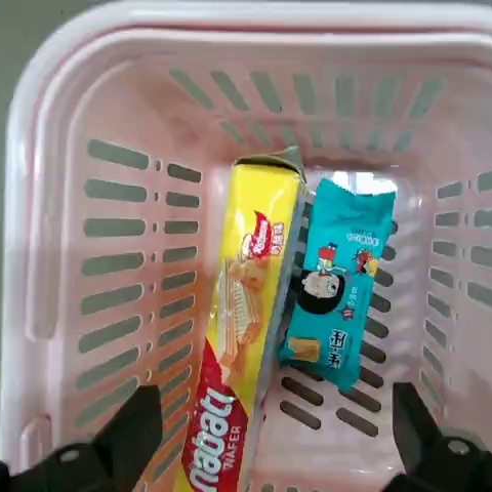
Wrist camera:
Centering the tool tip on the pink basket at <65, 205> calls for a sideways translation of 3.2 inches left.
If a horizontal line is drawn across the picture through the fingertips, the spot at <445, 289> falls above it.
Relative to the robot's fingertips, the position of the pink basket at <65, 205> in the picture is higher.
